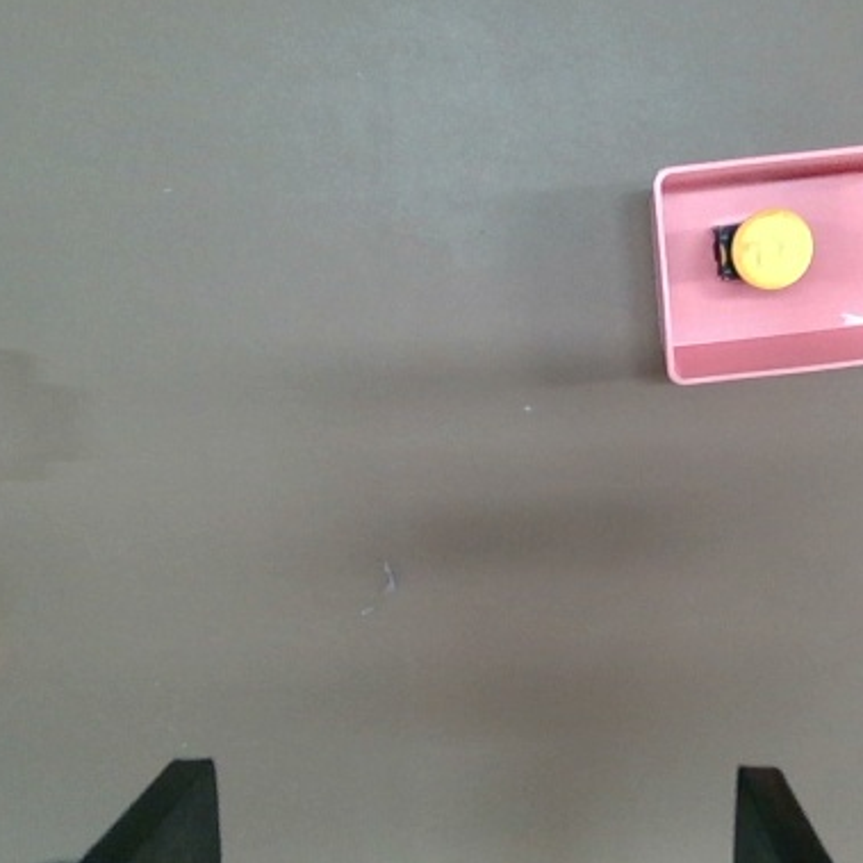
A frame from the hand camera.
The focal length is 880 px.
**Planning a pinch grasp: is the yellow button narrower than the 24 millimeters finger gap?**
Nope.

